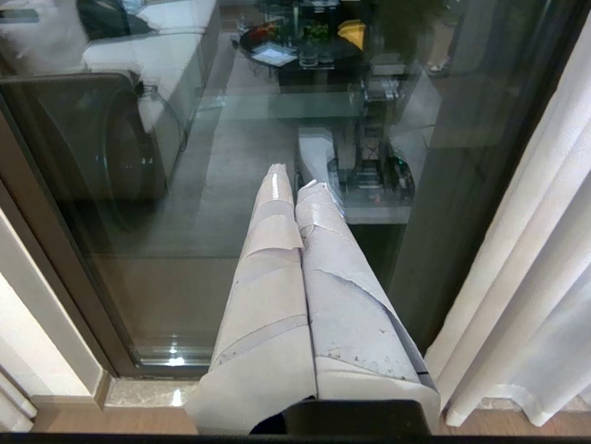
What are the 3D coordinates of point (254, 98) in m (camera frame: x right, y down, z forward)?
(-0.070, -0.206, 0.677)

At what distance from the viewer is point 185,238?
89.6 cm

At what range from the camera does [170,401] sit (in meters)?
1.236

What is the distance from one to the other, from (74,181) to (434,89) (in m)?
0.686

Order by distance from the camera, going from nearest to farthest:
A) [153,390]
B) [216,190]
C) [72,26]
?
[72,26], [216,190], [153,390]

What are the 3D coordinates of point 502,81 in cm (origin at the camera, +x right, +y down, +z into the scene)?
(31.3, -21.4, 64.4)

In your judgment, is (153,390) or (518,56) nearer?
(518,56)

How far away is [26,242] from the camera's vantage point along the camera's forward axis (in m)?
0.811

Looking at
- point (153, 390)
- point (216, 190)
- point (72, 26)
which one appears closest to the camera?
point (72, 26)

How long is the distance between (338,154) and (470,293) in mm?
423

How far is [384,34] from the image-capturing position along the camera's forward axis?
1.990ft

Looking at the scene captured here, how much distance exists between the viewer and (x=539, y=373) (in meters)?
1.076

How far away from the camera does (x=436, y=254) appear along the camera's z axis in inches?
36.54

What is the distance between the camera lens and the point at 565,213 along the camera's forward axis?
719mm

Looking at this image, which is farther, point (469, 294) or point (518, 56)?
point (469, 294)

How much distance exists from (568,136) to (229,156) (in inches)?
21.43

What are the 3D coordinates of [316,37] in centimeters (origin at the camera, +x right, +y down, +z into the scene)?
(3.0, -27.4, 60.9)

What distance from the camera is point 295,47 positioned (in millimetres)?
619

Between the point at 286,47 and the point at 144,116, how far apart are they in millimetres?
272

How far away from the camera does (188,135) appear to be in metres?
0.719

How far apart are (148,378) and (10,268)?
65.6 centimetres

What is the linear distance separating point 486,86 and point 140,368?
1.216 m

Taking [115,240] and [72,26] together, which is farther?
[115,240]
